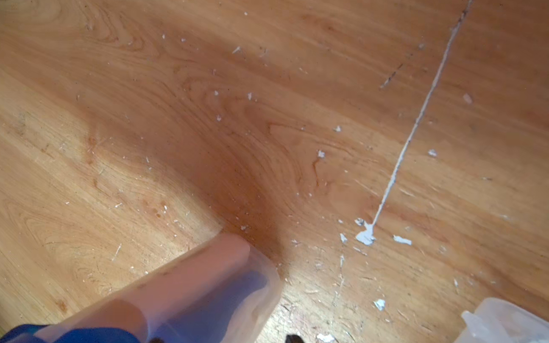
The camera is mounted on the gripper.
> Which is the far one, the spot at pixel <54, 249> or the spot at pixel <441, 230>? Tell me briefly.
the spot at pixel <54, 249>
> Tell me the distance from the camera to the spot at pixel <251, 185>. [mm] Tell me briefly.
Looks like 216 mm.
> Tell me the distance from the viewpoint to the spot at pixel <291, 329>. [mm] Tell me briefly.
Depth: 215 mm.
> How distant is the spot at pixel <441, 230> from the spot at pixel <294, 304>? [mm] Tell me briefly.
105 mm or so.
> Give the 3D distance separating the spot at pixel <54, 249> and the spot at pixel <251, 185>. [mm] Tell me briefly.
roughly 237 mm
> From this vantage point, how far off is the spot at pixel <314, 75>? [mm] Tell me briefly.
The spot at pixel <314, 75> sits about 202 mm away.
